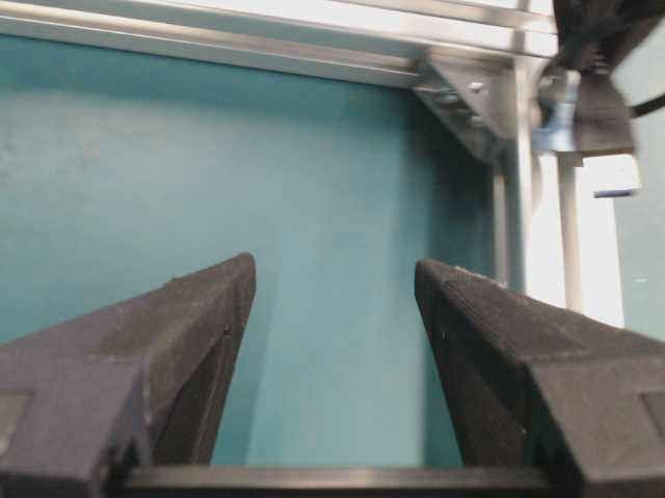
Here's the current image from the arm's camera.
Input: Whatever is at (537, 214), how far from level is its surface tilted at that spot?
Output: 7 degrees
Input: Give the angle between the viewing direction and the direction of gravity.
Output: 23 degrees
